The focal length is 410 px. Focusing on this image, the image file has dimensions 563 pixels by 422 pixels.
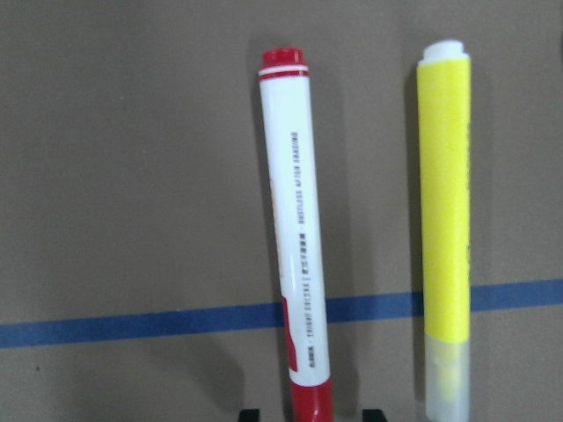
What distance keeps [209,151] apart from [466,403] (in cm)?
12.8

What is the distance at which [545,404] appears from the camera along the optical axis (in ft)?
0.519

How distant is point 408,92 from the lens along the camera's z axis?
0.444 ft

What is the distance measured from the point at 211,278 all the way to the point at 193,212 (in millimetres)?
26

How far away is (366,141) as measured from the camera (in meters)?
0.139

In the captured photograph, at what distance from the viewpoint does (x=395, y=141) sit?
0.139m

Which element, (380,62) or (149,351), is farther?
(149,351)

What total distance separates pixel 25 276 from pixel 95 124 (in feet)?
0.211

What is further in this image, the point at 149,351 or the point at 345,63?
the point at 149,351

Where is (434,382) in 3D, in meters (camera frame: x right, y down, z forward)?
(0.055, 0.061, 0.146)

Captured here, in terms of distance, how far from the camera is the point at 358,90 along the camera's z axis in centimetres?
13.6

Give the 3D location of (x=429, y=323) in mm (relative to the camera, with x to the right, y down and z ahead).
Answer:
(52, 39, 143)

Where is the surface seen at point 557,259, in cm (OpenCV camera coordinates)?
(9.9, 1.7, 14.6)

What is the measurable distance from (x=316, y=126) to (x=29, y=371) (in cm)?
14.7

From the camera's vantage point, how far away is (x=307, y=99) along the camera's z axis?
12.8cm

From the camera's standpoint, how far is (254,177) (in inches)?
5.64

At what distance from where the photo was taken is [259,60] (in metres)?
0.135

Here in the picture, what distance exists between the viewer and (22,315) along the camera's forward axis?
156mm

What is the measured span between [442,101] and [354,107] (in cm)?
2.8
